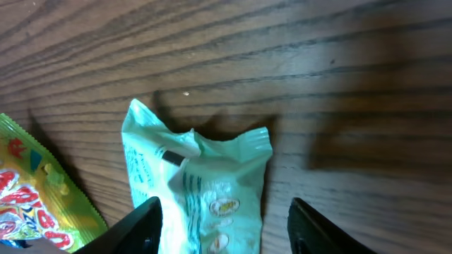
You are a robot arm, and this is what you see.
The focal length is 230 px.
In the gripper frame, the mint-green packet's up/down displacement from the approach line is 0.012 m up.
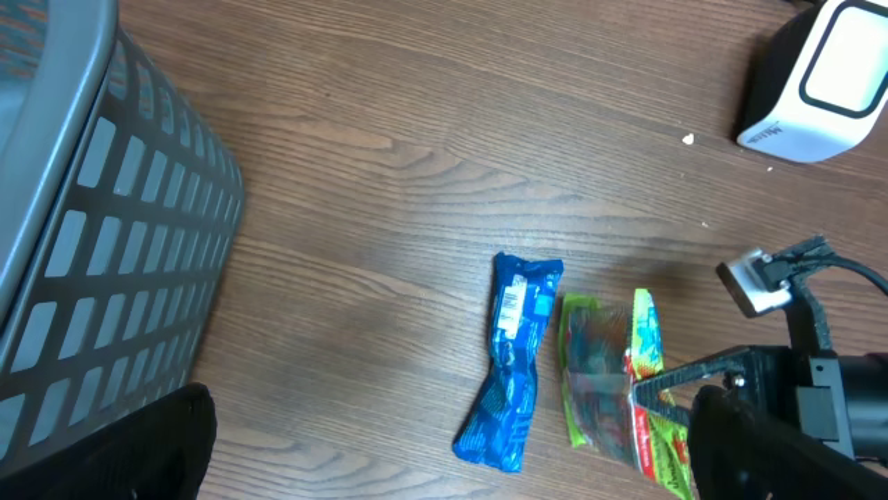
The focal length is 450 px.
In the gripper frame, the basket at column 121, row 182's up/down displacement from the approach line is 0.011 m up.
